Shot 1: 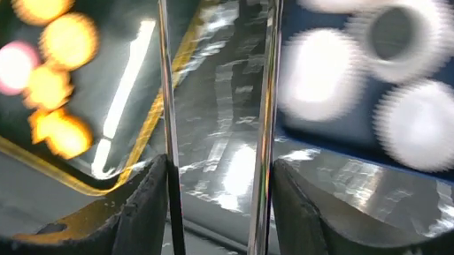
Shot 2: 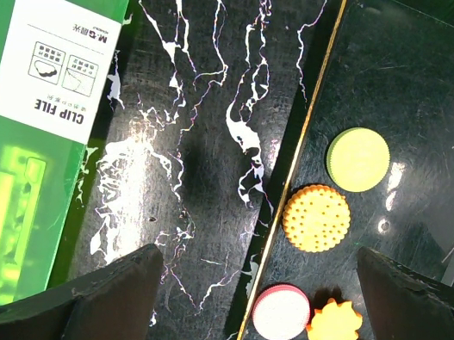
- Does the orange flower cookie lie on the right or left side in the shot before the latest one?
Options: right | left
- left
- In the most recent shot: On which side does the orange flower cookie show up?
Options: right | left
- right
